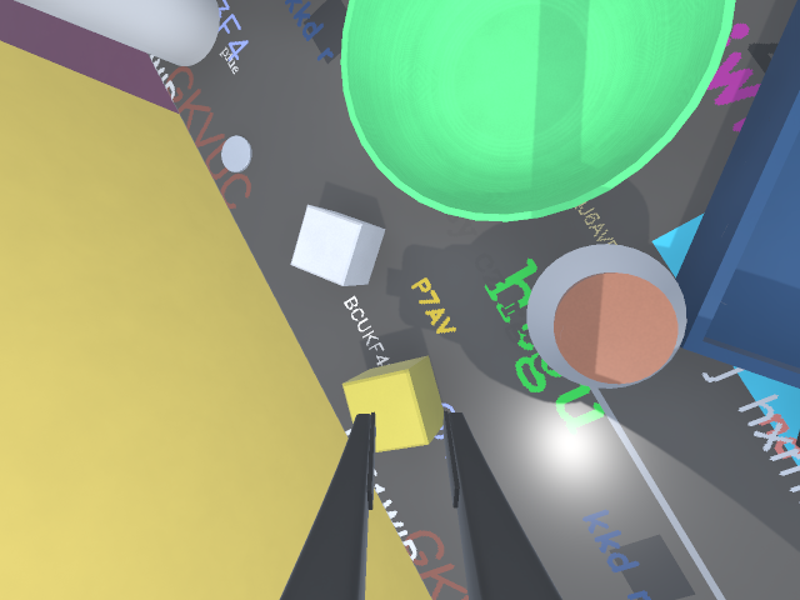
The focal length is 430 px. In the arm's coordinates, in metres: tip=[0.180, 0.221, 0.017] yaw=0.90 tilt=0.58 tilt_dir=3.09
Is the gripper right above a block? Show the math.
Block: pixel (398, 403)
Where the gripper would land: (460, 368)
Error right in the image ~ -0.023 m
Error up in the image ~ -0.010 m
Image right, in the arm's axes = (cos(yaw), sin(yaw)) = (cos(0.90), sin(0.90)) = (0.622, 0.783)
Image up, in the arm's axes = (-sin(yaw), cos(yaw)) = (-0.783, 0.622)
Move = error right * image right + error up * image up = -0.023 * (0.622, 0.783) + (-0.010) * (-0.783, 0.622) = (-0.006, -0.024) m
Goal = tip + move = (0.180, 0.221) + (-0.006, -0.024) = (0.174, 0.197) m
Length of the move = sqrt((-0.006)**2 + (-0.024)**2) = 0.025 m
Lined up (within 0.02 m)? 0.025 >= 0.02, so no
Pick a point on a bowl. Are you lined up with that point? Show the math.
Bowl: pixel (524, 94)
Where the gripper would land: (460, 368)
Error right in the image ~ 0.032 m
Error up in the image ~ 0.138 m
Image right, in the arm's axes = (cos(yaw), sin(yaw)) = (cos(0.90), sin(0.90)) = (0.622, 0.783)
Image up, in the arm's axes = (-sin(yaw), cos(yaw)) = (-0.783, 0.622)
Move = error right * image right + error up * image up = 0.032 * (0.622, 0.783) + 0.138 * (-0.783, 0.622) = (-0.088, 0.111) m
Goal = tip + move = (0.180, 0.221) + (-0.088, 0.111) = (0.092, 0.332) m
Length of the move = sqrt((-0.088)**2 + 0.111**2) = 0.142 m
Lined up (within 0.02 m)? 0.142 >= 0.02, so no
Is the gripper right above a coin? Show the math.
Coin: pixel (236, 154)
Where the gripper would land: (460, 368)
Error right in the image ~ -0.143 m
Error up in the image ~ 0.127 m
Image right, in the arm's axes = (cos(yaw), sin(yaw)) = (cos(0.90), sin(0.90)) = (0.622, 0.783)
Image up, in the arm's axes = (-sin(yaw), cos(yaw)) = (-0.783, 0.622)
Move = error right * image right + error up * image up = -0.143 * (0.622, 0.783) + 0.127 * (-0.783, 0.622) = (-0.188, -0.033) m
Goal = tip + move = (0.180, 0.221) + (-0.188, -0.033) = (-0.008, 0.188) m
Length of the move = sqrt((-0.188)**2 + (-0.033)**2) = 0.191 m
Lined up (within 0.02 m)? 0.191 >= 0.02, so no
